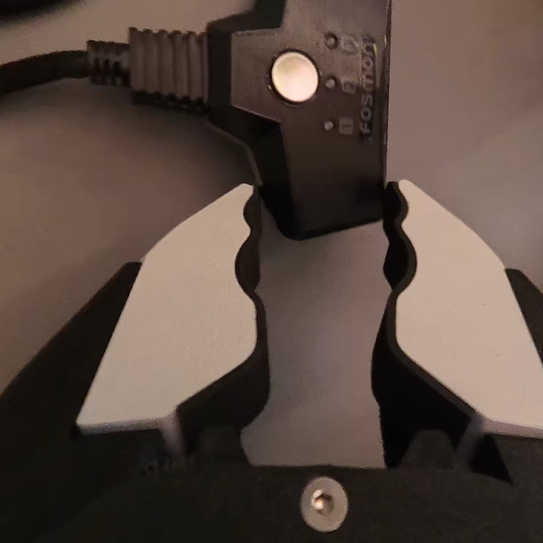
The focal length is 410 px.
- At what distance from the camera does the point at (489, 406) appear? Answer in a sentence.
- Seen from the camera, the point at (489, 406) lies at a depth of 6.4 centimetres.
- Seen from the camera, which is farther off, the point at (467, 0) or the point at (530, 187)? Answer in a sentence.
- When the point at (467, 0) and the point at (530, 187) are compared by camera distance, the farther is the point at (530, 187).
- Taking 27 centimetres as the threshold, is the point at (509, 153) beyond it from the camera? (Y/N)
- N
- The point at (17, 233) or the point at (531, 69): which one is farther away from the camera? Answer in a sentence.
- Between the point at (531, 69) and the point at (17, 233), the one that lies farther from the camera is the point at (531, 69).
- What is the distance between the camera and the point at (137, 473)? Answer in a sentence.
- The distance between the camera and the point at (137, 473) comes out to 6.3 centimetres.
